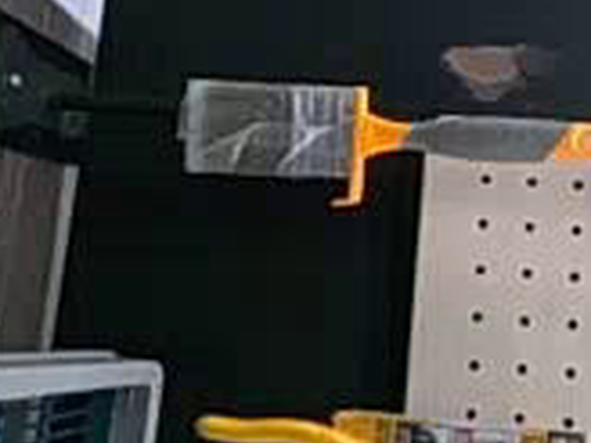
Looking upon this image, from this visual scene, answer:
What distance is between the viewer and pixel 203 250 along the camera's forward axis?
57.6 cm

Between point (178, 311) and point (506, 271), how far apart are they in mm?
235

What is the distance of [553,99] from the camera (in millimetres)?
550

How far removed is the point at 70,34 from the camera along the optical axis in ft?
1.935

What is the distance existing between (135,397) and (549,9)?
0.400 metres

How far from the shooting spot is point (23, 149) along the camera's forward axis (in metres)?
0.537

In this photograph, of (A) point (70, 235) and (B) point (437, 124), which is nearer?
(B) point (437, 124)

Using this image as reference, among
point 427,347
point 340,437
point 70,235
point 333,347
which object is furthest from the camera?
point 70,235

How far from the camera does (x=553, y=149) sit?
39.8 cm

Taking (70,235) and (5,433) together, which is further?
(70,235)

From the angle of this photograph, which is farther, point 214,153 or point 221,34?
point 221,34

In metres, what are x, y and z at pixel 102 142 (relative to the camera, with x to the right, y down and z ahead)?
(-0.142, -0.060, 0.603)

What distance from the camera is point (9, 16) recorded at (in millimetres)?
498

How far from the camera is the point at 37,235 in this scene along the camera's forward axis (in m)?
0.568

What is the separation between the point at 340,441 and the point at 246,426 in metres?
0.049

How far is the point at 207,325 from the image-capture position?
567mm

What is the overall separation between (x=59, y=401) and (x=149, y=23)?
0.321m

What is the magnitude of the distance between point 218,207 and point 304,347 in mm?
120

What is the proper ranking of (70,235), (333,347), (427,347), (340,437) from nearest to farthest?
(340,437), (427,347), (333,347), (70,235)

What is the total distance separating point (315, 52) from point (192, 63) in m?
0.095

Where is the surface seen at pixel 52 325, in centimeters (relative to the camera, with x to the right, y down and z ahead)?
(-17.4, 7.5, 59.6)

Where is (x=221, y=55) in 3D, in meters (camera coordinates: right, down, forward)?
(-0.055, -0.127, 0.603)

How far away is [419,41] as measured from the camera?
576mm
